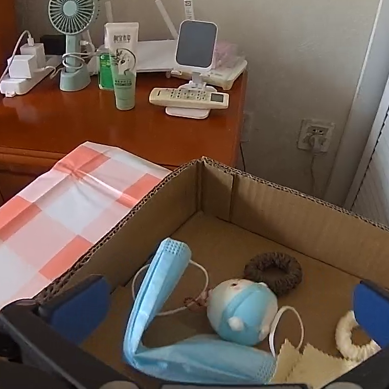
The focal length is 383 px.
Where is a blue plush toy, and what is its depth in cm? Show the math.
Pixel: (243, 312)
Edge pixels: (206, 304), (273, 318)
Apparent span = √((273 - 206)² + (318 - 304)²) = 68 px
Real span ≈ 4.6 cm
Distance from the camera = focal length · real span / apparent span = 383 · 4.6 / 68 = 25.9 cm
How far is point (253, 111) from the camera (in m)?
0.954
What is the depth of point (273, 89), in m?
0.908
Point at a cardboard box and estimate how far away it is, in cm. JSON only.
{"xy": [327, 220], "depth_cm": 31.0}
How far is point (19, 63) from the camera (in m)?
0.636
